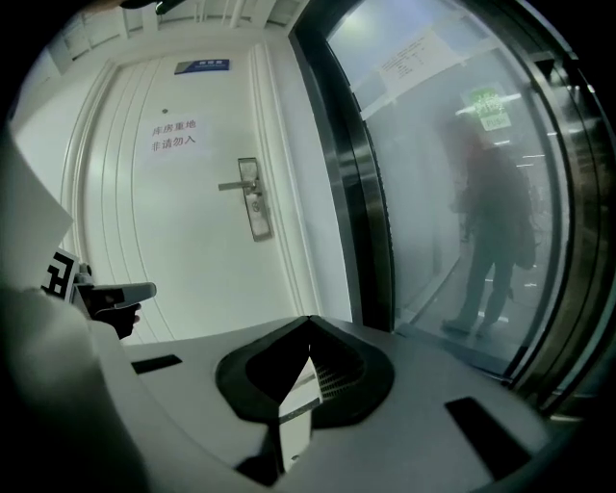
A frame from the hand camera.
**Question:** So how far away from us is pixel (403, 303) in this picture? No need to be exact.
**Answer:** About 61 centimeters.

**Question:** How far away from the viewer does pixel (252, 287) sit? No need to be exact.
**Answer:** About 54 centimeters.

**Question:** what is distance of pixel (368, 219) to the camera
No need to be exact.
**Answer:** About 67 centimeters.

